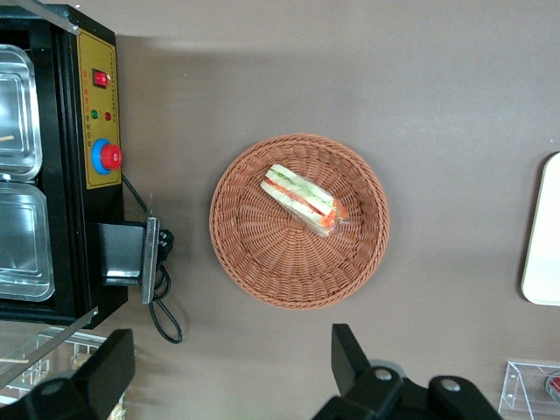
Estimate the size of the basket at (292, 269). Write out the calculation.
Real size ≈ 29.0 cm
Opposite edges: (210, 221), (388, 221)
Size in the image = 388 - 210 = 178 px
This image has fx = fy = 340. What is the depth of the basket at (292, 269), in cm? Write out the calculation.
Distance = focal length × real size / size in the image = 340 × 29.0 / 178 = 55.4 cm
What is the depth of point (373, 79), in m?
0.55
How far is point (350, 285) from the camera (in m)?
0.56
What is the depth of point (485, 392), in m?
0.64
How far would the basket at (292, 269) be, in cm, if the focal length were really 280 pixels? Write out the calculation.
Distance = focal length × real size / size in the image = 280 × 29.0 / 178 = 45.6 cm
